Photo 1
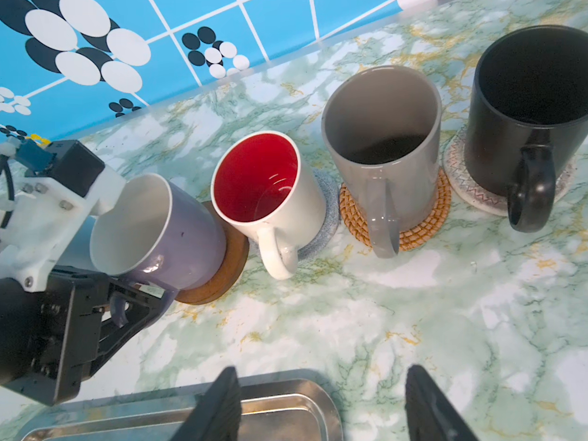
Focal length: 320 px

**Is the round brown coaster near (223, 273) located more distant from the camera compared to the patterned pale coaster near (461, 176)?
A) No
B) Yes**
B) Yes

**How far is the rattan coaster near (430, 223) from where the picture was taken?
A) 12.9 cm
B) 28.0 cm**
B) 28.0 cm

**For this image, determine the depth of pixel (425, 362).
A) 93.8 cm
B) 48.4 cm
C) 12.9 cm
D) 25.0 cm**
D) 25.0 cm

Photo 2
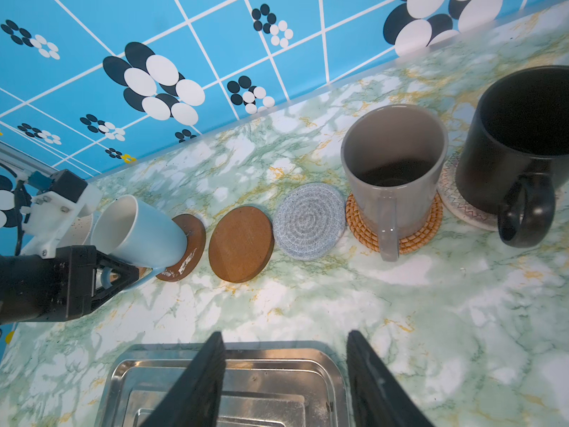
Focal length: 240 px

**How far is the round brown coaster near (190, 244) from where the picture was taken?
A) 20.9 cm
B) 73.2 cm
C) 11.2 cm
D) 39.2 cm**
D) 39.2 cm

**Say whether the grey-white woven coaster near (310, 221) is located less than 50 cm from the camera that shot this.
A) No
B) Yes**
B) Yes

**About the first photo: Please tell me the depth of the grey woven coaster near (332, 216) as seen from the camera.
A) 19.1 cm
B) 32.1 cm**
B) 32.1 cm

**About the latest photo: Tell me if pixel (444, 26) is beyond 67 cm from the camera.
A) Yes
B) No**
B) No

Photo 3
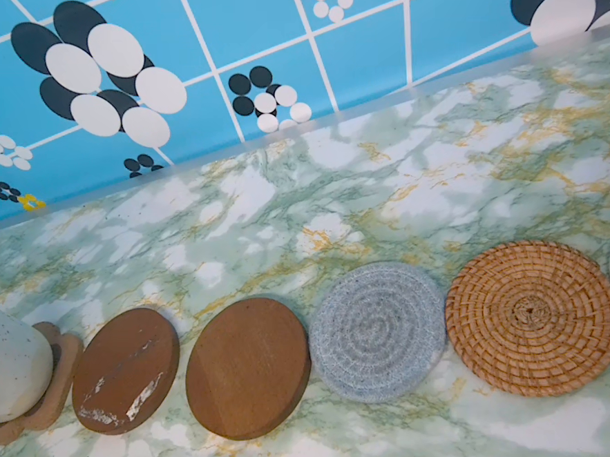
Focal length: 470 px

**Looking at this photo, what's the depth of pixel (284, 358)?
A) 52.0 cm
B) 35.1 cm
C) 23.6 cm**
B) 35.1 cm

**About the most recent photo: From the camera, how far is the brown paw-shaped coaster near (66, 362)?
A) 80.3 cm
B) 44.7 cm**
B) 44.7 cm

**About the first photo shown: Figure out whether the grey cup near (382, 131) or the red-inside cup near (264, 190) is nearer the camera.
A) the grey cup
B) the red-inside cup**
A) the grey cup

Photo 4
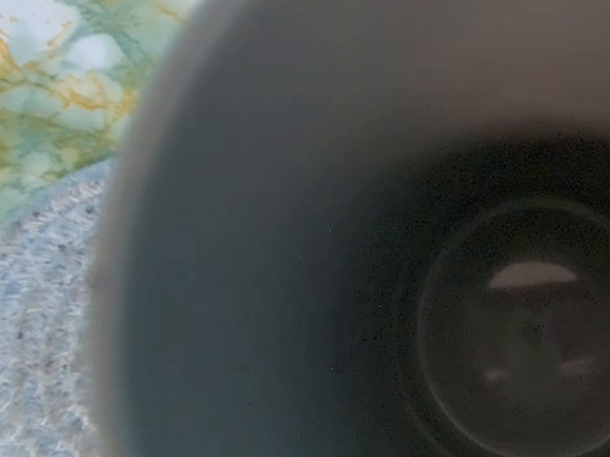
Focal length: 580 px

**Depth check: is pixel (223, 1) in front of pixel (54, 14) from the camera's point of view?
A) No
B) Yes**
B) Yes

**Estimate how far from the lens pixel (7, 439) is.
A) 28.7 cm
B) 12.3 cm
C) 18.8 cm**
C) 18.8 cm

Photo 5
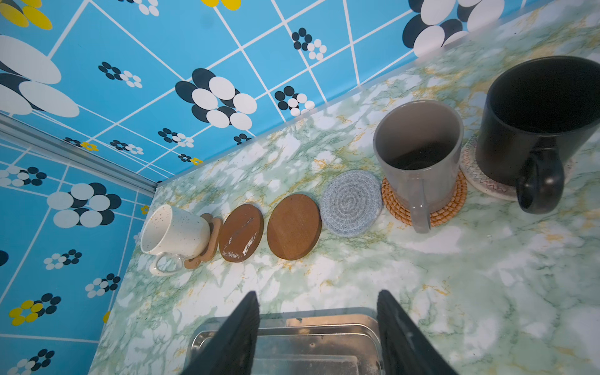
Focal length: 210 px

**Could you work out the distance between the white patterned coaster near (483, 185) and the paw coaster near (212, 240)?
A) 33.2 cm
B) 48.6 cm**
B) 48.6 cm

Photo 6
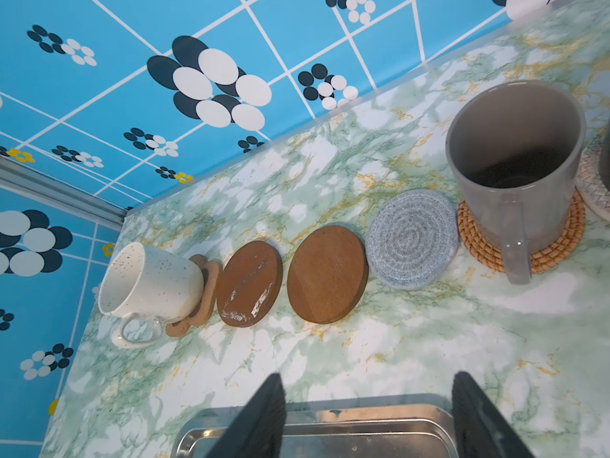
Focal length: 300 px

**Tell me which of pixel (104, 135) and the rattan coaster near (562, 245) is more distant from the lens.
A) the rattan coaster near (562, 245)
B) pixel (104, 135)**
B) pixel (104, 135)

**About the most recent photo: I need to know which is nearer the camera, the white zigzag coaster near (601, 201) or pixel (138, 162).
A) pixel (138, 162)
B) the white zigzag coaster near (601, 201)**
B) the white zigzag coaster near (601, 201)

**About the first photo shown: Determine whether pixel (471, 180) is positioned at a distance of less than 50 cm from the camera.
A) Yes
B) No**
A) Yes

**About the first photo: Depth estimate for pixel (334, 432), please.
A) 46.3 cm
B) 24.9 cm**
B) 24.9 cm

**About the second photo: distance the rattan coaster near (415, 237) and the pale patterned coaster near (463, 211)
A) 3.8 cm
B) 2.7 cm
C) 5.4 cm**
C) 5.4 cm

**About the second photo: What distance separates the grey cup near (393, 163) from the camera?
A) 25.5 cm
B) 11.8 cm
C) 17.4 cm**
A) 25.5 cm

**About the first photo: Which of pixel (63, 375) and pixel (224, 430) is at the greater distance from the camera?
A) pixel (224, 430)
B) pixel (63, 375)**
B) pixel (63, 375)

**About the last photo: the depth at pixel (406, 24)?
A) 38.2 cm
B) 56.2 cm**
A) 38.2 cm

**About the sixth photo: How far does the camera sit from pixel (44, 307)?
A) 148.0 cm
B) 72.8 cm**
B) 72.8 cm

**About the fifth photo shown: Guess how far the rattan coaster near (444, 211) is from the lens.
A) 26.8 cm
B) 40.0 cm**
A) 26.8 cm

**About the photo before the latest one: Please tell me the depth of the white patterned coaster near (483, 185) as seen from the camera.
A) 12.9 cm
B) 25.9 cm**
B) 25.9 cm

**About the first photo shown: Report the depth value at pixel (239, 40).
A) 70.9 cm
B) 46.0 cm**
B) 46.0 cm

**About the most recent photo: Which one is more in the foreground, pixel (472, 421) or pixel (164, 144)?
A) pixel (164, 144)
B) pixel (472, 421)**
B) pixel (472, 421)

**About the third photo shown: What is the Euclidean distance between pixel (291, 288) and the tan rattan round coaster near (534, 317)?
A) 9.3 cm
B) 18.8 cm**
B) 18.8 cm

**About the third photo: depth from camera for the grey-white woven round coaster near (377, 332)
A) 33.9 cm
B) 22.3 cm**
A) 33.9 cm

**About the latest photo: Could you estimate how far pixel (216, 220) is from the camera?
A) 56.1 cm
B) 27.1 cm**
A) 56.1 cm

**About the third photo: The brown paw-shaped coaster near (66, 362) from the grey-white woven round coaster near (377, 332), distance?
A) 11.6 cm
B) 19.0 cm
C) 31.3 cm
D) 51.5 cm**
C) 31.3 cm

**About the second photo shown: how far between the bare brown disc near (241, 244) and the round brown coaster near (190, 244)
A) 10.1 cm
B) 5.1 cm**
A) 10.1 cm

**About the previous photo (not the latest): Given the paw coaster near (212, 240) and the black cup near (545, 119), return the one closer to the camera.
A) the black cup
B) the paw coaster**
A) the black cup

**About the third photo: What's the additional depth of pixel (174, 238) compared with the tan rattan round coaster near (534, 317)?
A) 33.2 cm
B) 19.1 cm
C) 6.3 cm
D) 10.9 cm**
B) 19.1 cm

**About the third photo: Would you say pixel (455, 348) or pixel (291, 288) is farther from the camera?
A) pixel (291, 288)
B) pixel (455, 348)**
A) pixel (291, 288)

